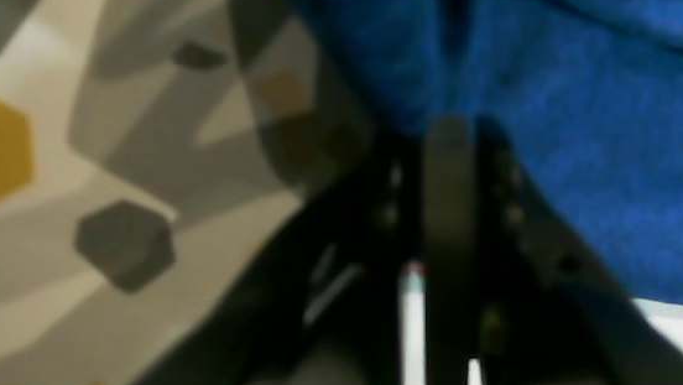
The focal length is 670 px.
> In this picture, how far from the camera is the spot at pixel (3, 320)?
A: 106 mm B: 59 mm
A
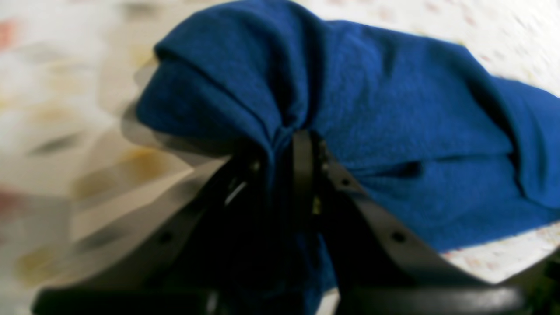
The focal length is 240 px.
> In this picture, how far from the camera is the spot at pixel (351, 149)?
A: 133 mm B: 223 mm C: 79 mm
A
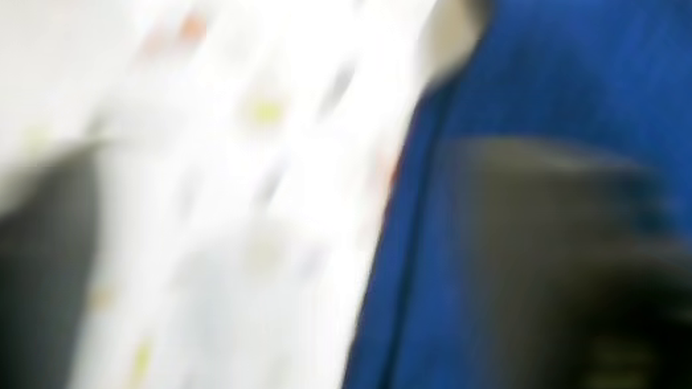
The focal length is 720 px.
> In this picture, how far from the camera is the spot at pixel (356, 323)?
A: 39 mm B: 184 mm C: 84 mm
B
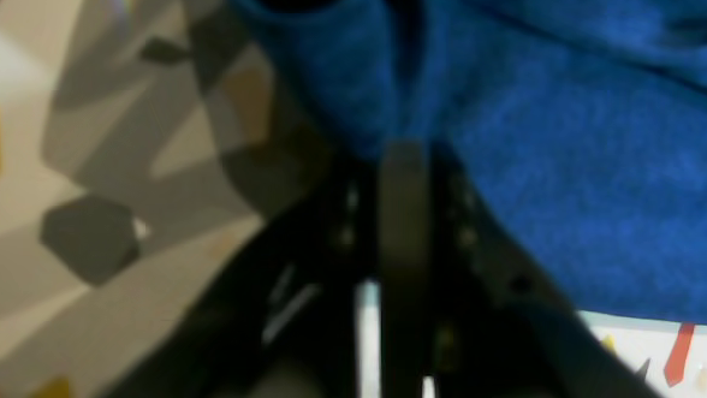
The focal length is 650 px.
> In this picture, how far from the camera is the spot at pixel (331, 78)?
A: 263 mm B: 171 mm C: 403 mm D: 112 mm
D
